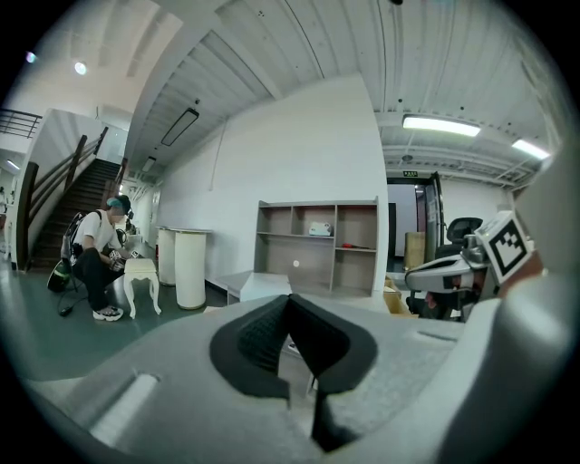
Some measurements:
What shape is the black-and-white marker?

Square

What's the range from the camera to the spot at (302, 199) (m)? Roughly is fine. Number only.

1.1

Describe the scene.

A wide, round-edged view shows a large indoor space with white walls, a white ribbed ceiling and a dark green floor, with dark gripper fingers in the foreground. On the left, a person in a white top and dark trousers sits near a small white stool, with a staircase behind them. A shelf unit stands against the wall in the middle, and a doorway, an office chair and a black-and-white square marker are on the right.

Depth-wise, which is further back, the spot at (294, 195) or the point at (265, 285)?

spot at (294, 195)

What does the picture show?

A gripper's fisheye view of an indoor room with a seated person, a staircase, a shelf unit and a doorway.

Does the spot at (393, 120) sit beyond the 3 metres mark from the camera? True or false?

False.

